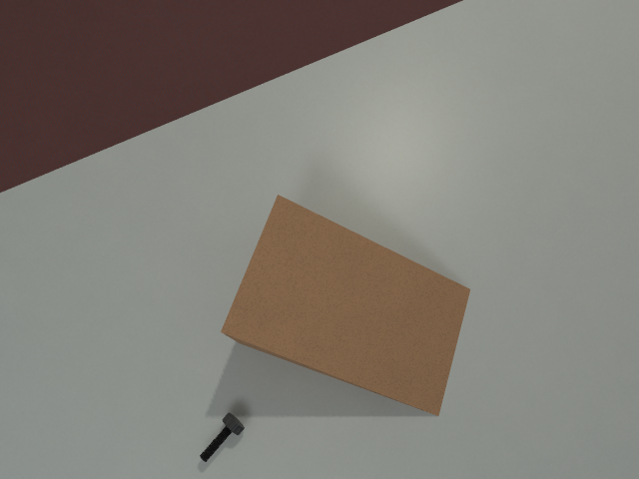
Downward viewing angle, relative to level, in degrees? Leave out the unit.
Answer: 71
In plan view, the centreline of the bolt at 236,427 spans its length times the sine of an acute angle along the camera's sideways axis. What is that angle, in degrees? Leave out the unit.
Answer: 43
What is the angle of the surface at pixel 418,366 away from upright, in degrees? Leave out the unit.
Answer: 67
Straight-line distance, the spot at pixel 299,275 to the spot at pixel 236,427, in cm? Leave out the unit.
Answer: 13.7
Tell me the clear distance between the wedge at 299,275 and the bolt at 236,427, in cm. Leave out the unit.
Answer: 5.7
